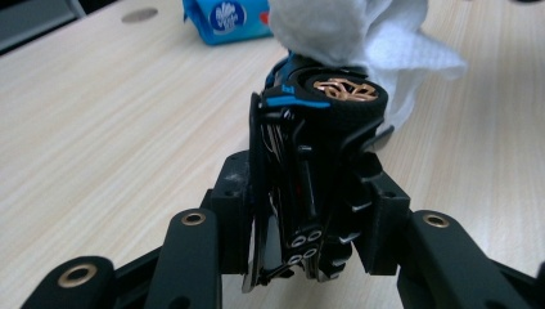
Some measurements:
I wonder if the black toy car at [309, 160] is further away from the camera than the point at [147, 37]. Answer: no
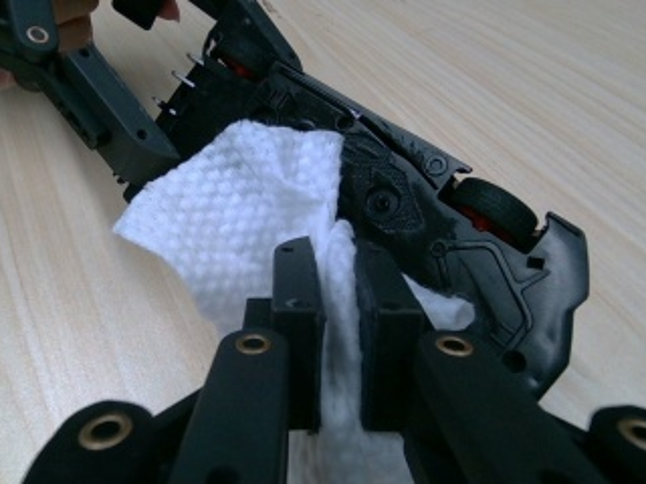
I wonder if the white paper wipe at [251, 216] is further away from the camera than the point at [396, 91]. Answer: no
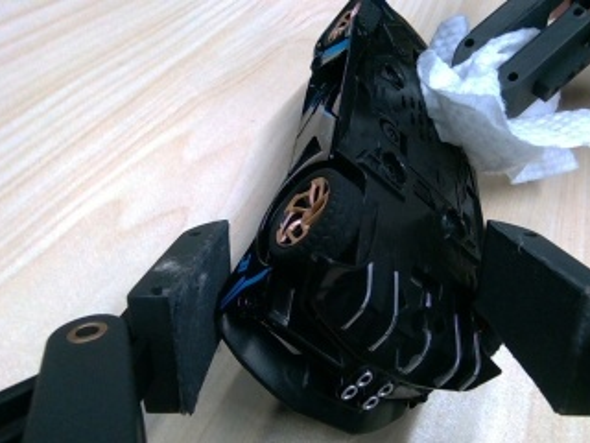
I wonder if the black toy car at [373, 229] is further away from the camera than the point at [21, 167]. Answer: no
